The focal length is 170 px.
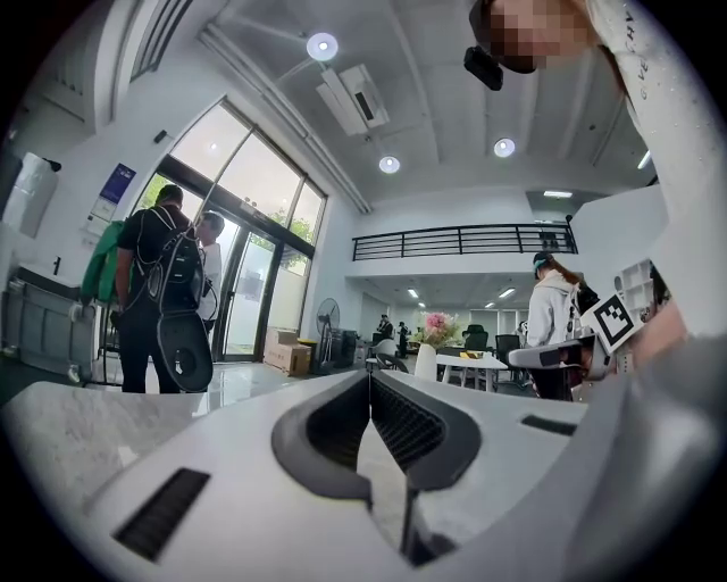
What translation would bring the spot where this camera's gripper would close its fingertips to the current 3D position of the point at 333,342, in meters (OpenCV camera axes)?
(-0.703, 1.100, 3.326)

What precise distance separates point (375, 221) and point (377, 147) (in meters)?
2.15

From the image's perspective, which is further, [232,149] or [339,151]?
[339,151]

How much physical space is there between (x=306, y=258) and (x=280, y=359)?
2327 millimetres

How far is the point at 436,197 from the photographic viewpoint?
4.38 m

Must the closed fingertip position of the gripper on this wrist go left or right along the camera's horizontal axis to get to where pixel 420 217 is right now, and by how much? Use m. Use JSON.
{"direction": "right", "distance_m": 1.482}

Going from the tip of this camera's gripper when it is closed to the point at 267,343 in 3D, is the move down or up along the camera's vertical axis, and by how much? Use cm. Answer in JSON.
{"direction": "down", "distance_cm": 95.3}

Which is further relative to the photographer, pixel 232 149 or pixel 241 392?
pixel 232 149

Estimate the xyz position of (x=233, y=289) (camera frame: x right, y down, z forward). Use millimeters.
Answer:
(-2144, 33, 2360)

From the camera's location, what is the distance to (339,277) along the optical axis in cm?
454.4

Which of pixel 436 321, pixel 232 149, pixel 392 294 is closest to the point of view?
pixel 436 321

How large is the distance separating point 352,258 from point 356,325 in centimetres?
208.5

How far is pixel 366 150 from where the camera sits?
4106 millimetres

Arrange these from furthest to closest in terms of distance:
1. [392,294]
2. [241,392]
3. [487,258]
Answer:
[392,294]
[487,258]
[241,392]

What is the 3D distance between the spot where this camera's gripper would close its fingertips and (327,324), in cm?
312.4

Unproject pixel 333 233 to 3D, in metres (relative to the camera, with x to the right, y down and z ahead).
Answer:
(-0.874, -1.403, 4.329)

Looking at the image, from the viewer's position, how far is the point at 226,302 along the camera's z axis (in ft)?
7.36

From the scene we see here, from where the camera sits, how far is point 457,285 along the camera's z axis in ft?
15.07

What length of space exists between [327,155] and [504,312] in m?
7.76

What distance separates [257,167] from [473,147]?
5.39m

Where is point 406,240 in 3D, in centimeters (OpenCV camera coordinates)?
(105.5, -126.4, 447.8)

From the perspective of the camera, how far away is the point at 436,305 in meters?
6.61

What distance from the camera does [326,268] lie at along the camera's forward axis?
4.09m

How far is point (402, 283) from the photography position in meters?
5.10

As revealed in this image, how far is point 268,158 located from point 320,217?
1.90m

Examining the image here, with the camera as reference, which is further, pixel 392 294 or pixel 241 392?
pixel 392 294

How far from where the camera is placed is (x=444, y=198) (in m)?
4.27
